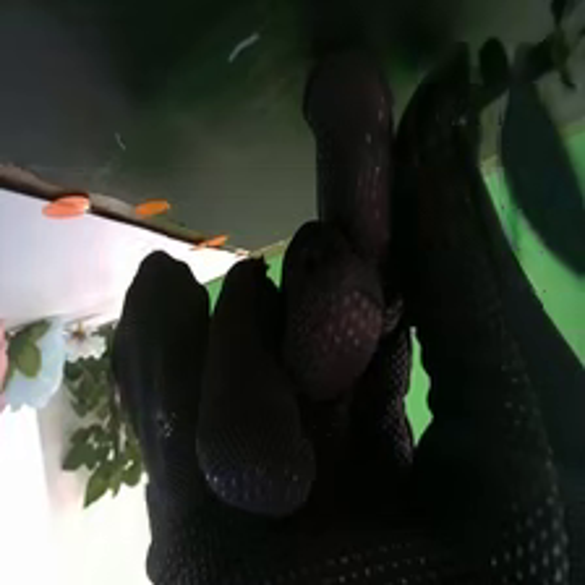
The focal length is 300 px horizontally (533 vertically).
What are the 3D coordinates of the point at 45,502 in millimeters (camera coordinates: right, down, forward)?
(-2089, 999, 2450)

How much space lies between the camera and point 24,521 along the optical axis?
7.695ft

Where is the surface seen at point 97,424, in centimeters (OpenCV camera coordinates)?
(-183.6, 70.0, 272.3)

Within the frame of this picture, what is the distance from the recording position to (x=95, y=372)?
2.705 m

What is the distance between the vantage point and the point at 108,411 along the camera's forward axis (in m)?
2.775

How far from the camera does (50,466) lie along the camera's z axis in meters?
2.493

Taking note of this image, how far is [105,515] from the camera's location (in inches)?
110.51

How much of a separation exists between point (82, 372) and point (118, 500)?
82.2 cm

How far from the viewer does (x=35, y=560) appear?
238.4 centimetres

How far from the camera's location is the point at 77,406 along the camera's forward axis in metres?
2.651

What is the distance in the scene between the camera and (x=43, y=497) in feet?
8.006

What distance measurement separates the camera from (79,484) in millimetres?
2651

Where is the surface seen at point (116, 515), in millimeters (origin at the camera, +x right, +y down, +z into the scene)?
(-1766, 1249, 2884)

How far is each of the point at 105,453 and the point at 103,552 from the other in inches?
21.23
